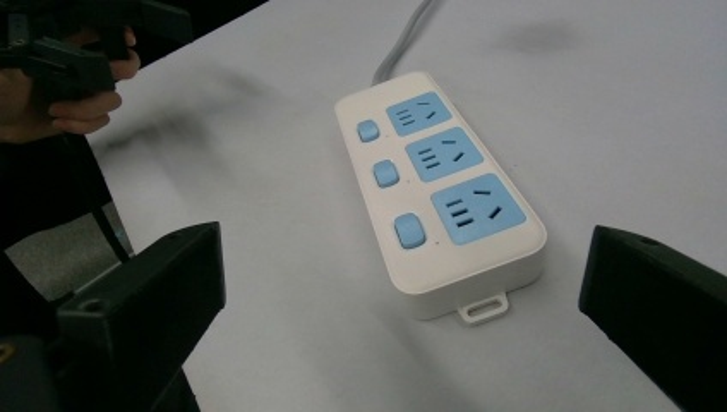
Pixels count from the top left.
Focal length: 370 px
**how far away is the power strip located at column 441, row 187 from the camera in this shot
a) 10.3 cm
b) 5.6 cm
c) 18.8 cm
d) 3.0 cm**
c

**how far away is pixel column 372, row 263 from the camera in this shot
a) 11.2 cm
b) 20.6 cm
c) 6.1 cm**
b

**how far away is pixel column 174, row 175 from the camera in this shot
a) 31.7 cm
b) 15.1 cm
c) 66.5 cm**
a

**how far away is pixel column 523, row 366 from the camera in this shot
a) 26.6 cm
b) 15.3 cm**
b

